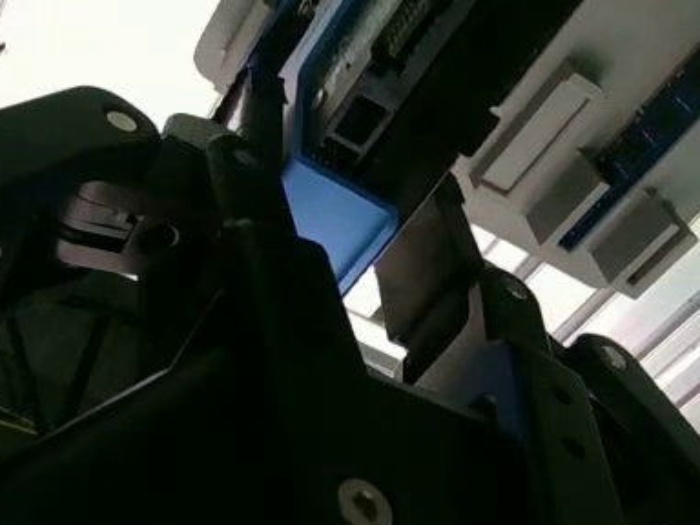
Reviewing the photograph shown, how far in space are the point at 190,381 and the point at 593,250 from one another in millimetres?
266

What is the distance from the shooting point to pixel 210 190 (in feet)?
0.340

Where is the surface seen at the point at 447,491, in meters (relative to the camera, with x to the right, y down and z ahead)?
(0.010, 0.024, 0.081)

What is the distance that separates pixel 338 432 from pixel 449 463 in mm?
19

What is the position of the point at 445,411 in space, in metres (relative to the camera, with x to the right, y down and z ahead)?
(0.011, 0.018, 0.091)

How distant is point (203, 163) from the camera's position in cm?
11.0

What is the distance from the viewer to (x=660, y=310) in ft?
1.149

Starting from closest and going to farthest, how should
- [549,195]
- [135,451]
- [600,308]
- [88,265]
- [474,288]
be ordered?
[135,451] → [88,265] → [474,288] → [549,195] → [600,308]

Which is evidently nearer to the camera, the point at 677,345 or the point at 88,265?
the point at 88,265

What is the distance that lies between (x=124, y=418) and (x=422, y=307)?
0.071 meters

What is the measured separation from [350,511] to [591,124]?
248 millimetres

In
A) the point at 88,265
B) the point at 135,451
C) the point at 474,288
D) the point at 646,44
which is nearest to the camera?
the point at 135,451

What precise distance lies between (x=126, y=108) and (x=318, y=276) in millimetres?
41

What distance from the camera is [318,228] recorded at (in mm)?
120

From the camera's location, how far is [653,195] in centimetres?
30.3

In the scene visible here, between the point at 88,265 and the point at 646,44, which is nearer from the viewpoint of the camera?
the point at 88,265

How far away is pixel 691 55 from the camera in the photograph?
26.7cm

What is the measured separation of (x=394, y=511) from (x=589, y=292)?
296 millimetres

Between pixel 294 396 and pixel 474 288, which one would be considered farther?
pixel 474 288

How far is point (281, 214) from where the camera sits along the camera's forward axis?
0.336ft

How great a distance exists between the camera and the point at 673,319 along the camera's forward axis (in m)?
0.354

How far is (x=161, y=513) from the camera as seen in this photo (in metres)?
0.065

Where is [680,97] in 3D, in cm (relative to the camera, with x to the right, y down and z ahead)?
(11.8, -5.9, 26.4)
